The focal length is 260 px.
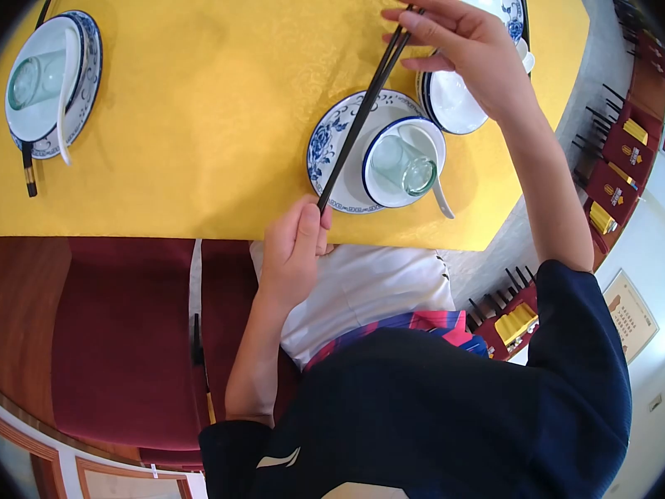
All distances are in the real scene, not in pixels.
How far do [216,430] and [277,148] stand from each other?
0.375 meters

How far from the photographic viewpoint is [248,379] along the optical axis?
29.4 centimetres

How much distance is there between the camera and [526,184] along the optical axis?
19.8cm

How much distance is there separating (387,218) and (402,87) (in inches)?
7.87

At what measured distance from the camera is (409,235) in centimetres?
42.8

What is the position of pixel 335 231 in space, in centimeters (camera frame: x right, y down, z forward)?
(0.4, -2.6, 36.4)

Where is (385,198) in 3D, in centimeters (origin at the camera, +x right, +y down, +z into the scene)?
(6.3, -6.1, 29.3)

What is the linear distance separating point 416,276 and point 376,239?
0.386 feet

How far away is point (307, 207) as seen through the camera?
0.242m

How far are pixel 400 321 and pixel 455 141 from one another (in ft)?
1.012

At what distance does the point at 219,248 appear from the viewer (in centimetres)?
62.5

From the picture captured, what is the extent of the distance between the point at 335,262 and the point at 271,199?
0.230 metres

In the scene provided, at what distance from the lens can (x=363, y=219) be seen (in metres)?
0.369

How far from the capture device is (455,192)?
1.298 feet

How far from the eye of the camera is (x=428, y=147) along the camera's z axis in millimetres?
256

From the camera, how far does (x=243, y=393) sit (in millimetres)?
297

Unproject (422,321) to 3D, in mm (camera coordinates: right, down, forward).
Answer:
(158, 126, 415)
